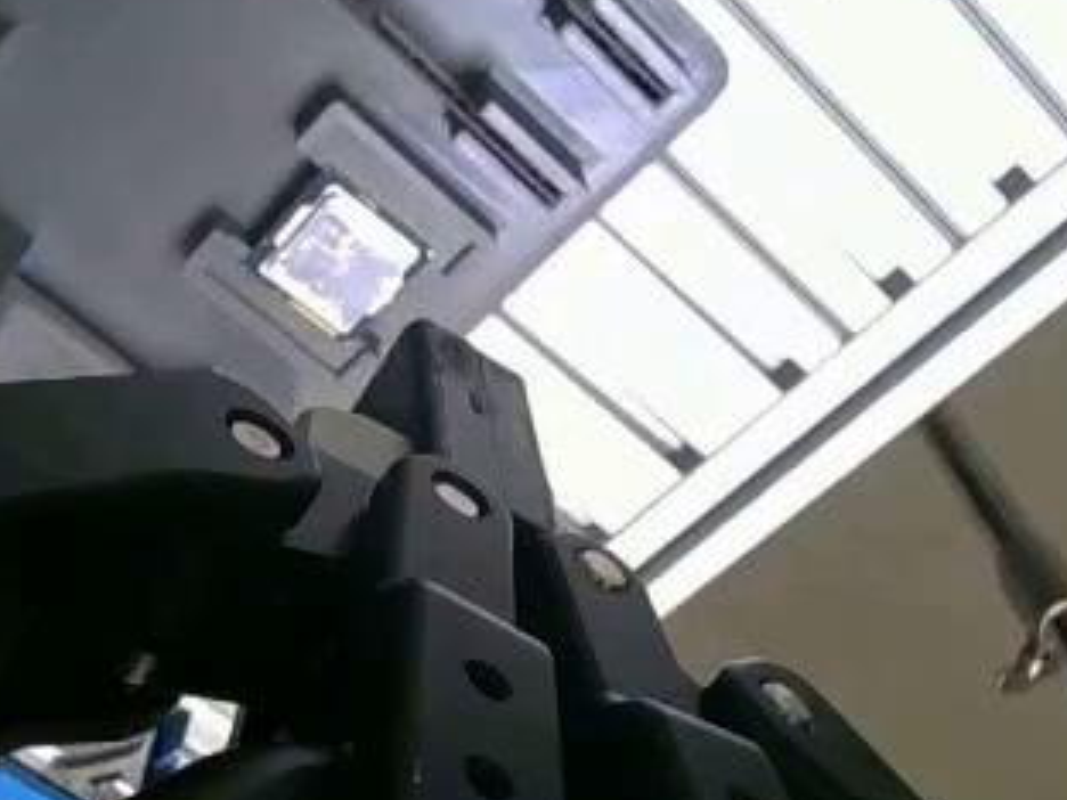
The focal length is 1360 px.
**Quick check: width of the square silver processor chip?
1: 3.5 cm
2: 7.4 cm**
1: 3.5 cm

